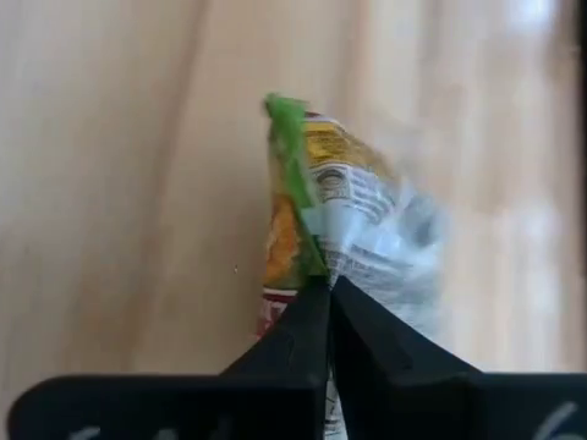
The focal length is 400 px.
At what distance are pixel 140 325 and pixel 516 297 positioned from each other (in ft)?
0.828

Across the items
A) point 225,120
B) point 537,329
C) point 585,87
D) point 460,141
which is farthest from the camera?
point 585,87

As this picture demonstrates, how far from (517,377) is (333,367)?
0.192 ft

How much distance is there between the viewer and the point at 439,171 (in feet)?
0.778

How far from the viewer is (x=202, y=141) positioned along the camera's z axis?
0.148 m

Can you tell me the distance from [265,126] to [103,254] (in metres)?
0.081

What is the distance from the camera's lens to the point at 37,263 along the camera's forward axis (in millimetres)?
113

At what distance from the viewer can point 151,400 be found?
0.116ft

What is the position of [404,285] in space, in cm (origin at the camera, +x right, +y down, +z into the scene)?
(3.8, 2.2, 13.5)

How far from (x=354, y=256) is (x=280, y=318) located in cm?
4.1

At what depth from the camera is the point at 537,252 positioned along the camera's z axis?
0.302 metres

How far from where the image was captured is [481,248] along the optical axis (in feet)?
0.833

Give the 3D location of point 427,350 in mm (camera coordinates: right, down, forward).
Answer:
(22, 21, 65)

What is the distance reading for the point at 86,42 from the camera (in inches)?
5.05

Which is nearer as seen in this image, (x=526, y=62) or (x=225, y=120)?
(x=225, y=120)

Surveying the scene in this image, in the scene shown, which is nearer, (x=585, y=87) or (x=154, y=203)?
(x=154, y=203)

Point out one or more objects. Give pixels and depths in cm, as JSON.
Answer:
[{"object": "packet", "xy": [335, 202], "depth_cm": 10.8}]

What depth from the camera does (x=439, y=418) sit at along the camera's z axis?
4.5cm
